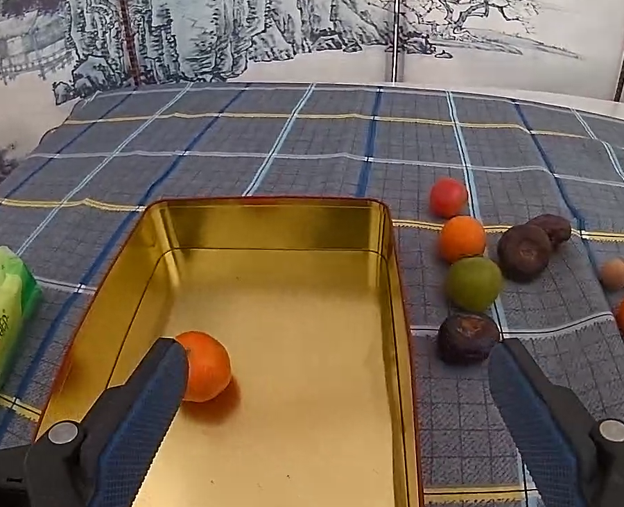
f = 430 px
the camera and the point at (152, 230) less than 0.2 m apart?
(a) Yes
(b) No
b
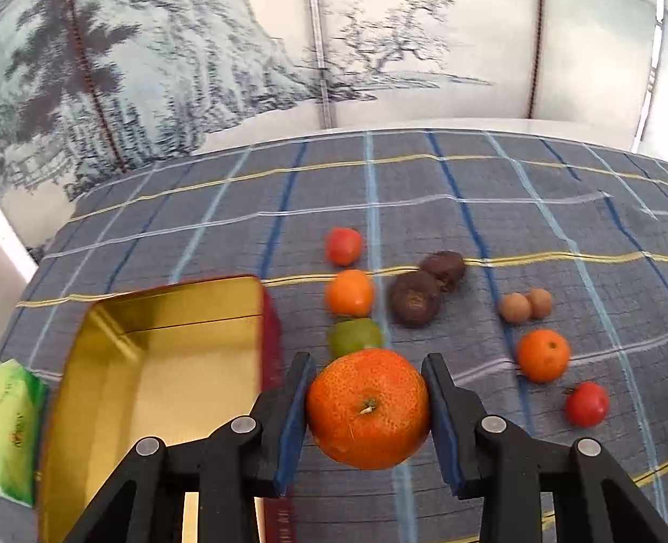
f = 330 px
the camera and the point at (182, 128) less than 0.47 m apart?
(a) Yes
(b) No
b
